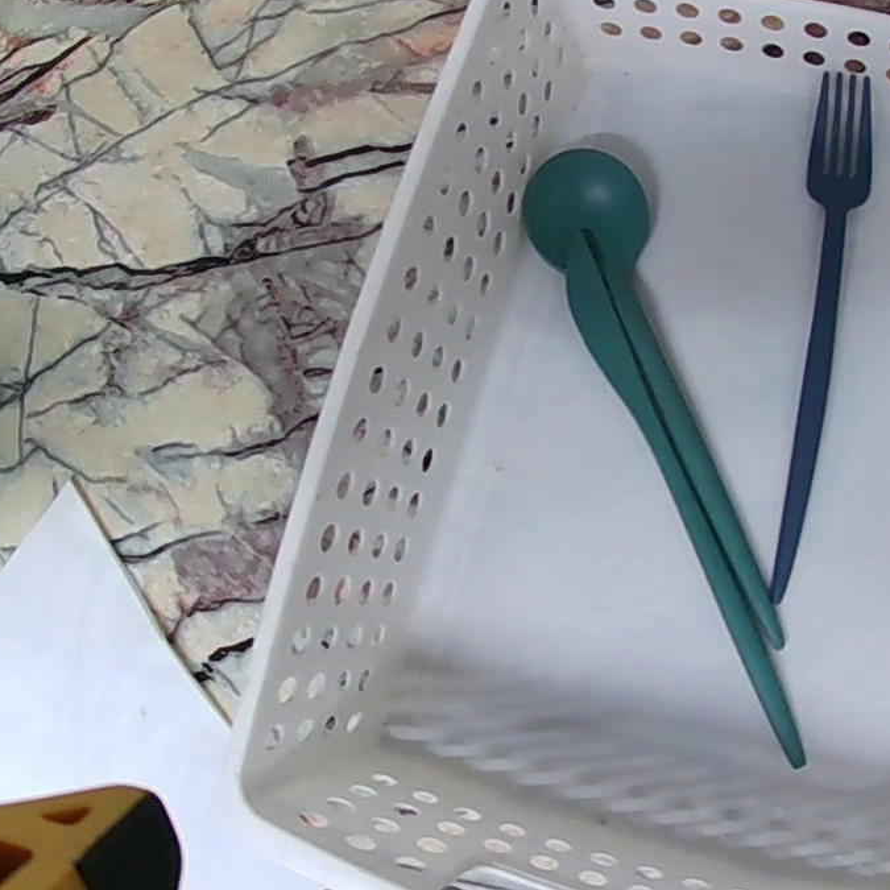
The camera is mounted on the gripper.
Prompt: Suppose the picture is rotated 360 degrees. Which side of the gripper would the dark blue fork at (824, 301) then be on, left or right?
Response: right

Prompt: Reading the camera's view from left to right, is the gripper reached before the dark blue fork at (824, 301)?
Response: yes

